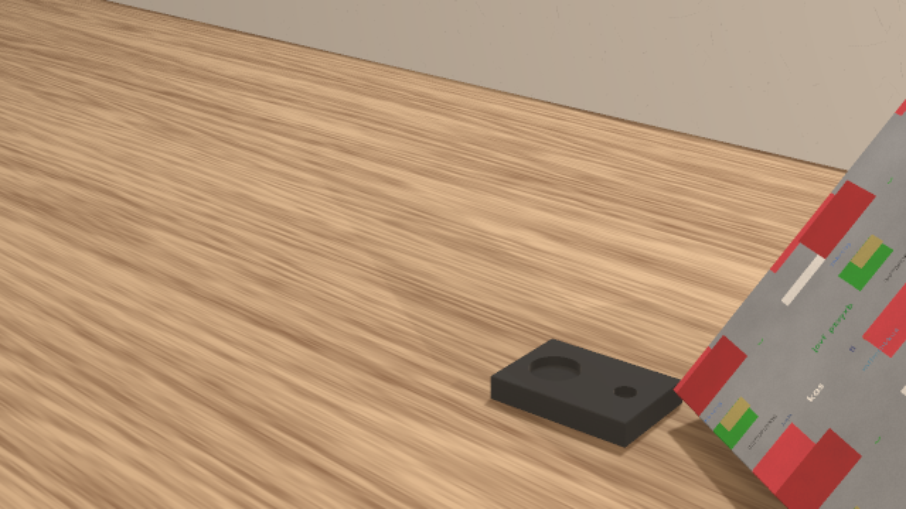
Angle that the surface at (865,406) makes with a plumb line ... 39 degrees
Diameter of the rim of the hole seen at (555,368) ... 2.7 cm
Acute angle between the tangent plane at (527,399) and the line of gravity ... 0 degrees
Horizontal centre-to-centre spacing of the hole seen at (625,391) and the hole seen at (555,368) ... 4.1 cm
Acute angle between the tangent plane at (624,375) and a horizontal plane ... 0 degrees
